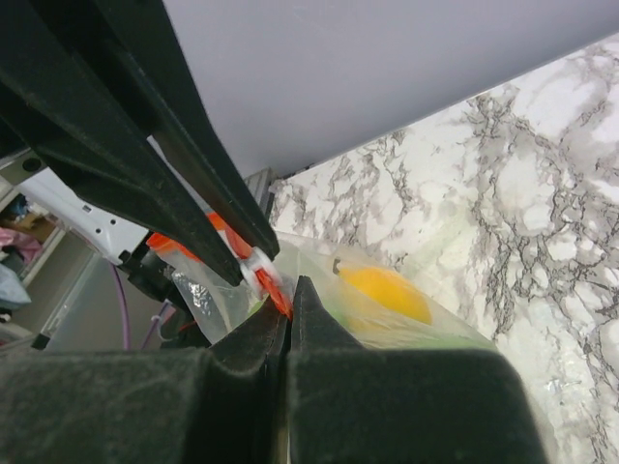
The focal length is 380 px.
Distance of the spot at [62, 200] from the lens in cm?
40
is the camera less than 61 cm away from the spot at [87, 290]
No.
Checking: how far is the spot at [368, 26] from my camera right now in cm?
53
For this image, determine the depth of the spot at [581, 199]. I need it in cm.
35
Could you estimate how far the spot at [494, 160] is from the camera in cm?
43
